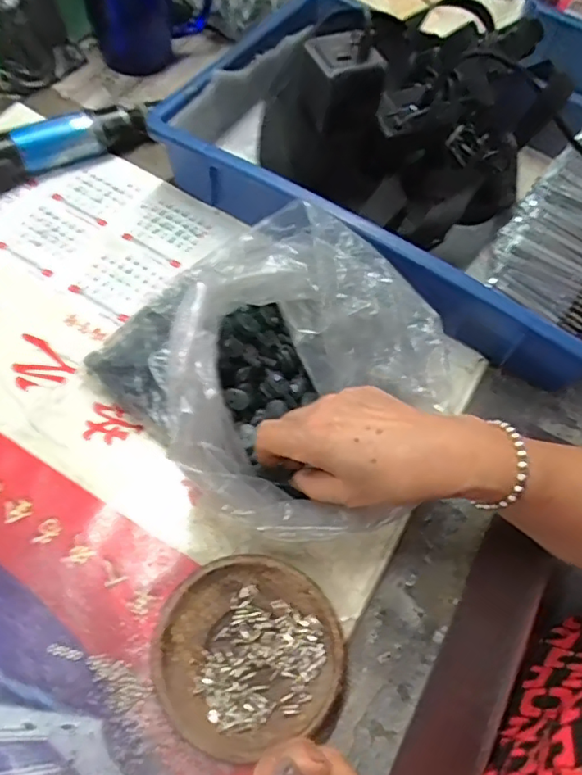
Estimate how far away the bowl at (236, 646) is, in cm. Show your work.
Opposite edges: (247, 554), (247, 764)
Real size ≈ 13.2 cm
Apparent size = 764 − 554 = 210 px
Focal length ≈ 560 px
Distance = focal length × real size / apparent size = 560 × 13.2 / 210 = 35.2 cm
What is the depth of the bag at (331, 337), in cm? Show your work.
Opposite edges: (177, 276), (399, 512)
Real size ≈ 22.5 cm
Apparent size = √((399 − 177)² + (512 − 276)²) = 324 px
Distance = focal length × real size / apparent size = 560 × 22.5 / 324 = 38.9 cm
